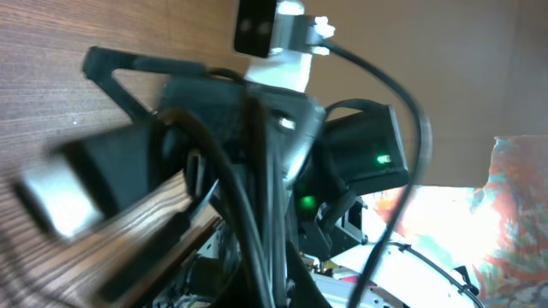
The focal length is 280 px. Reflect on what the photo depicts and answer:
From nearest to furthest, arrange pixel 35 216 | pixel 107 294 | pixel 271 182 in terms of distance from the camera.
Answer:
pixel 271 182 < pixel 35 216 < pixel 107 294

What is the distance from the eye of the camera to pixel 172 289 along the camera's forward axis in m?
0.427

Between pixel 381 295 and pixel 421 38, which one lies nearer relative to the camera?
pixel 381 295

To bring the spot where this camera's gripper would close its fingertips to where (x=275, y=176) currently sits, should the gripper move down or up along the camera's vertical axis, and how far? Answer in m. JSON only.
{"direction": "up", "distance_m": 0.027}

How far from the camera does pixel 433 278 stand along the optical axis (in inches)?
12.31

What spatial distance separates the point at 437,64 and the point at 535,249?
3162mm

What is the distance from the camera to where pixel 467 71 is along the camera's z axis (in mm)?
761

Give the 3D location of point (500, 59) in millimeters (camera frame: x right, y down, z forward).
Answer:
(606, -256, 737)

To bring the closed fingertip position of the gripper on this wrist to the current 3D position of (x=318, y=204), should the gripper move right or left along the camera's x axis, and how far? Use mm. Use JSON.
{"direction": "right", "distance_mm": 42}

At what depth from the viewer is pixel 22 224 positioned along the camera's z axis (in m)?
0.251

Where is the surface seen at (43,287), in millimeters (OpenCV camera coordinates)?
(-227, 130, 270)

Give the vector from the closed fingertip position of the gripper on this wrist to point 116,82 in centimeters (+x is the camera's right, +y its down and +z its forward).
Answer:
(-9.2, -7.6, 6.6)

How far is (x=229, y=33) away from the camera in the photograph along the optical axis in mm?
617

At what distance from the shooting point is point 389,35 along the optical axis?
2.533ft

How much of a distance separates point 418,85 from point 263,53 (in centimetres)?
75.1

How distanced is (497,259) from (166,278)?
11.796 feet

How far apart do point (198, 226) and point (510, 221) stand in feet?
11.095

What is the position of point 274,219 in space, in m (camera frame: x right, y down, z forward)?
(0.000, 0.018, 0.079)

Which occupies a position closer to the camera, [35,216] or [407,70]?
[35,216]

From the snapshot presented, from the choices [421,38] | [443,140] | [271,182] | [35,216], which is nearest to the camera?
[271,182]

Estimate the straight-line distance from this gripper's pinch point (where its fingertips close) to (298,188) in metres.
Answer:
0.163

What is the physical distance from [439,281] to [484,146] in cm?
67.8

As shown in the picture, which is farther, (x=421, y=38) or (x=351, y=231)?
(x=421, y=38)

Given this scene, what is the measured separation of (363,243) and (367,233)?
0.016 metres

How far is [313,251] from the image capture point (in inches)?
10.79

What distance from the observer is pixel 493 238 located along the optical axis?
2.820m

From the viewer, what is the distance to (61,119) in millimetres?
279
